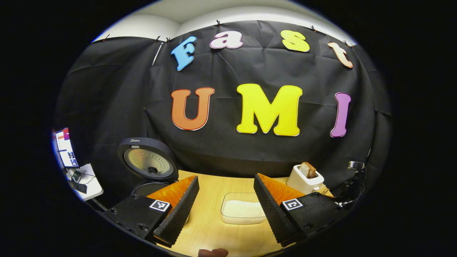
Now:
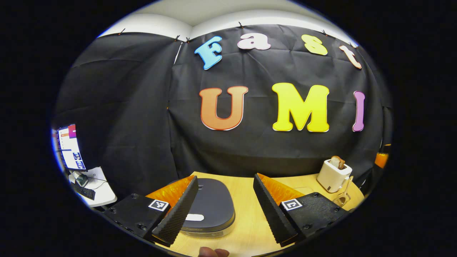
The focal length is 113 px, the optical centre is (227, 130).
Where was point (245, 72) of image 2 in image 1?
[214, 72]
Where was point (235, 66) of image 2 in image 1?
[205, 67]
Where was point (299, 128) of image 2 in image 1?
[264, 131]
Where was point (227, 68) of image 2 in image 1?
[197, 69]
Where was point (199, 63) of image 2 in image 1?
[174, 64]
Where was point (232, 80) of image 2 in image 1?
[201, 81]
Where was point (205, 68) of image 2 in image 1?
[178, 69]
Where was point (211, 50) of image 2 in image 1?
[185, 51]
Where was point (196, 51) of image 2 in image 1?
[172, 52]
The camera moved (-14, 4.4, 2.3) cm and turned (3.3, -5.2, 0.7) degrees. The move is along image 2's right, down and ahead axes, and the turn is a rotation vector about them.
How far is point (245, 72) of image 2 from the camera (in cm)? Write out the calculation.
Same point in image 1: (214, 72)
Lens distortion: too large to triangulate
Depth by eye ≈ 60.0 cm
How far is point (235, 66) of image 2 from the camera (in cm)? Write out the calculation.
Same point in image 1: (205, 67)
Lens distortion: too large to triangulate
Depth by eye ≈ 62.0 cm
